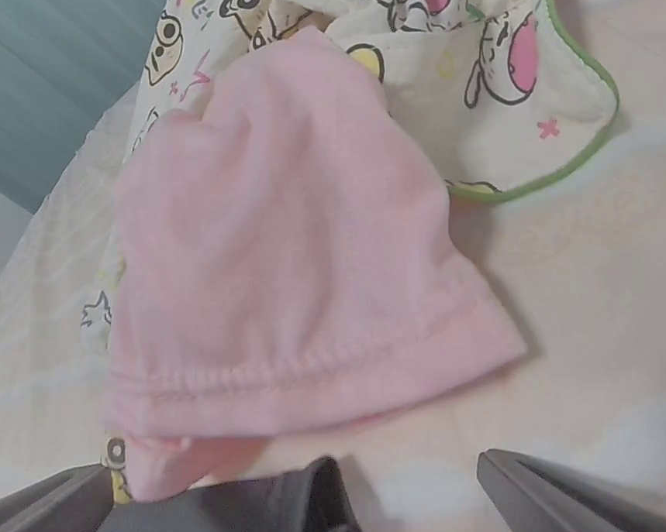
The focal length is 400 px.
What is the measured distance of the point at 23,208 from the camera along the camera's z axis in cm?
195.4

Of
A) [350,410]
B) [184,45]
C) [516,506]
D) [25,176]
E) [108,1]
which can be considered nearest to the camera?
[516,506]

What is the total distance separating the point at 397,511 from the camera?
0.085m

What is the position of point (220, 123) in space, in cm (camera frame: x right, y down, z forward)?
(-3.4, -4.4, 11.6)

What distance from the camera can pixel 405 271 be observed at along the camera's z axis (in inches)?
3.56

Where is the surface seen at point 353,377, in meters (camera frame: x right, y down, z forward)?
(0.005, 0.025, 0.090)

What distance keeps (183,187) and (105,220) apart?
328 mm

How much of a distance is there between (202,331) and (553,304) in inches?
3.39

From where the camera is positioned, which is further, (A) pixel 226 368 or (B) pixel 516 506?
(A) pixel 226 368

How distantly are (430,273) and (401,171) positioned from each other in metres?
0.025

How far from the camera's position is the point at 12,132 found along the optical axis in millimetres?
1547

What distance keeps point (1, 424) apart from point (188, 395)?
1.099ft

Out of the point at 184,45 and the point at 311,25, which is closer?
the point at 311,25

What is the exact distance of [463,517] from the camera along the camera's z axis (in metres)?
0.077

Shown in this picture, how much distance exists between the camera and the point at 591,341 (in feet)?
0.269

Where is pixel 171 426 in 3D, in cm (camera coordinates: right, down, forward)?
(-4.2, 4.2, 9.6)

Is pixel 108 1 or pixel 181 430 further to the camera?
pixel 108 1

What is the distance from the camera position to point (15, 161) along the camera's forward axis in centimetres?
168.5

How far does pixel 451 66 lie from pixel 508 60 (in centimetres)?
2.6

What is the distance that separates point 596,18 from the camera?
13.0 centimetres

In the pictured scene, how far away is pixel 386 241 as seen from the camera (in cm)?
9.3

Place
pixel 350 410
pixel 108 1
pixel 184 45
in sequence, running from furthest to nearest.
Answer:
pixel 108 1, pixel 184 45, pixel 350 410

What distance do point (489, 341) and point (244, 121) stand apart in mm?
87
